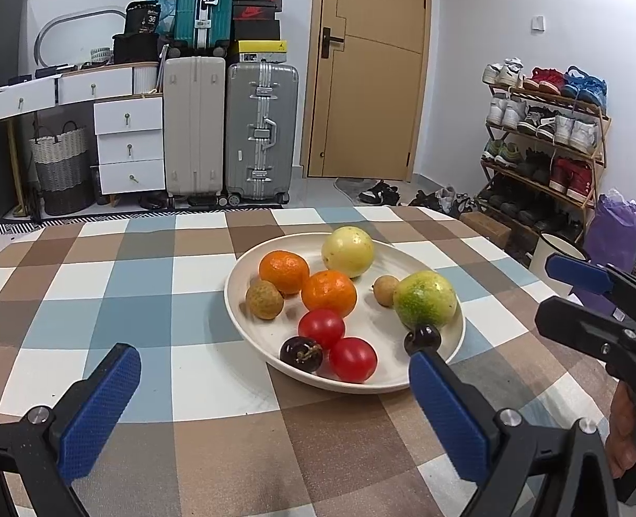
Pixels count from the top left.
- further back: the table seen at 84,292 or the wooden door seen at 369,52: the wooden door
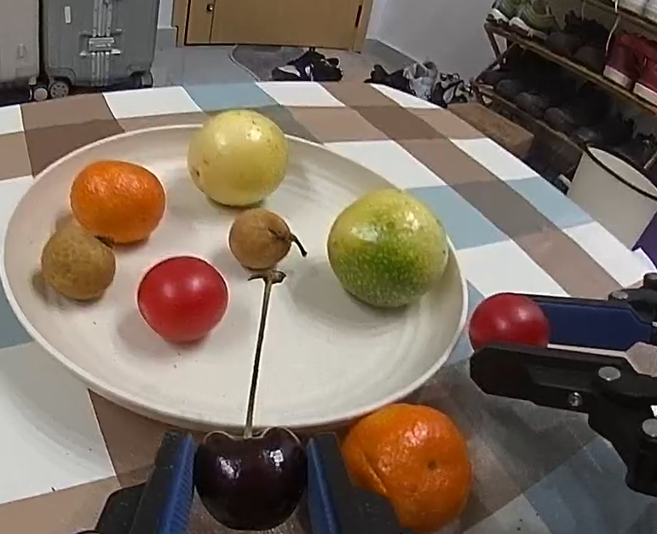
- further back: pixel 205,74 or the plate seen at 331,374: pixel 205,74
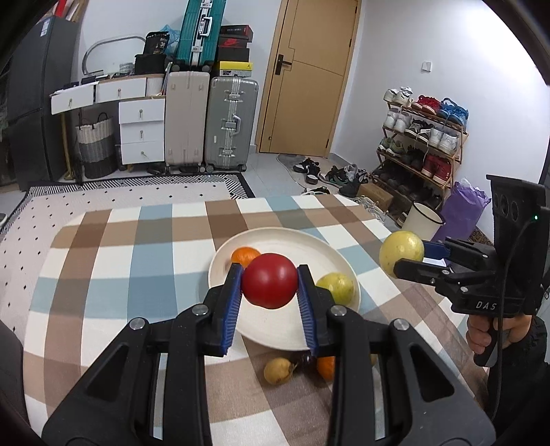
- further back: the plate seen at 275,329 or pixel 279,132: pixel 279,132
